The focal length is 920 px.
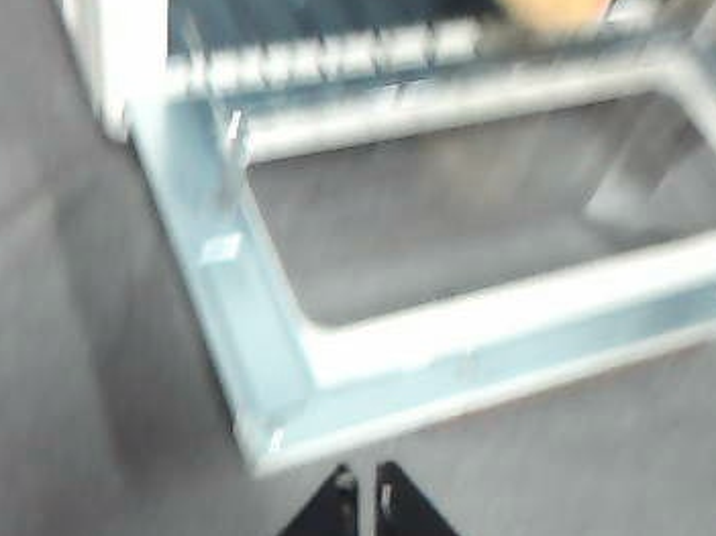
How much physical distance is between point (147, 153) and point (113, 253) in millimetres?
46

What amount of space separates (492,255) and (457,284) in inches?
0.95

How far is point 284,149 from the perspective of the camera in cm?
42.3

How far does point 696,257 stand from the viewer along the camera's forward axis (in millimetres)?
381

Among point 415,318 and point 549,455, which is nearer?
point 415,318

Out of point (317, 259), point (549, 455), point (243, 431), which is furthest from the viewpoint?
point (317, 259)

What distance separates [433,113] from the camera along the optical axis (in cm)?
44.3

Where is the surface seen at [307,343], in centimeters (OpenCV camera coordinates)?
(-1.8, 2.6, 32.2)

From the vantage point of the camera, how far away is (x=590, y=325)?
0.349 m

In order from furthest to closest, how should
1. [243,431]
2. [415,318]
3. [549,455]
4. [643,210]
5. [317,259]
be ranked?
[643,210] > [317,259] > [549,455] > [415,318] > [243,431]

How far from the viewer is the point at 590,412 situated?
1.236 ft

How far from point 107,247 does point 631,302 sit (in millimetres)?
210

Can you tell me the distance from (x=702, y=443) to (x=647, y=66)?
0.210 meters

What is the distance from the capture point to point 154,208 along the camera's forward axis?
0.391 metres

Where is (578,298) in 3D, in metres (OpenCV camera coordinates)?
(0.085, 0.012, 0.356)

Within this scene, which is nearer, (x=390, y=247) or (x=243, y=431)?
(x=243, y=431)

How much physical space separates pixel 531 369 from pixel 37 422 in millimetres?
177

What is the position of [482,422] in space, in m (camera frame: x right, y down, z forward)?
(0.049, 0.061, 0.365)

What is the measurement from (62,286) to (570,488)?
212 millimetres

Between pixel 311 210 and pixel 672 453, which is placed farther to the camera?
pixel 311 210

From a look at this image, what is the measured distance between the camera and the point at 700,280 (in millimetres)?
373

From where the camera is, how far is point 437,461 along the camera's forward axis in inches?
13.90

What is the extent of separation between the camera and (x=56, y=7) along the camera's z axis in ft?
1.448
